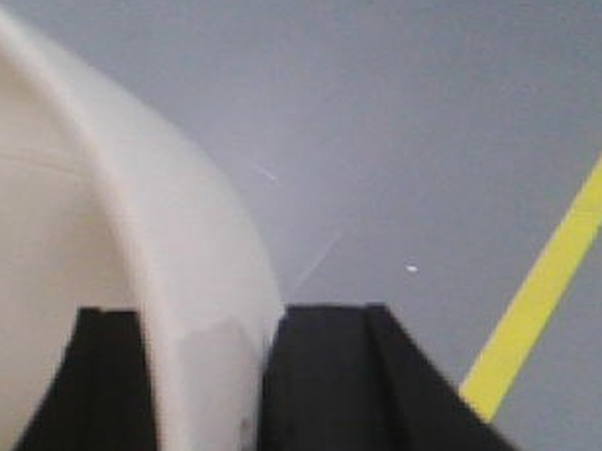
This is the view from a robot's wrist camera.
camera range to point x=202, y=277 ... 10.6 centimeters
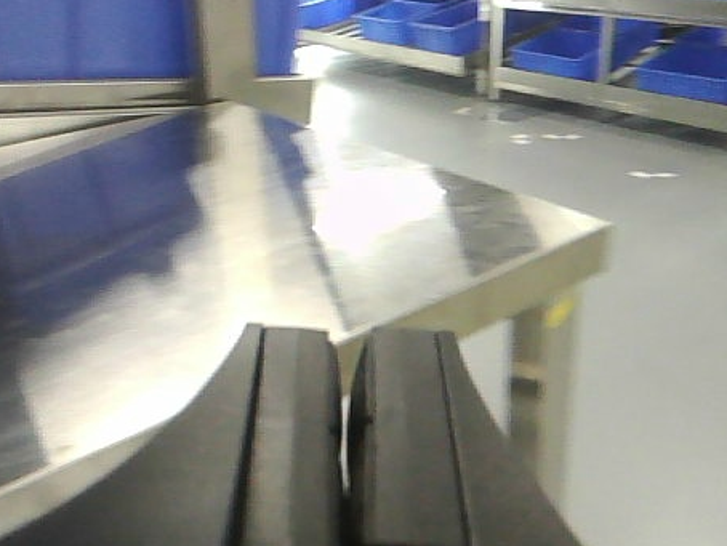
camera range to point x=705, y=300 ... 197.5 centimeters
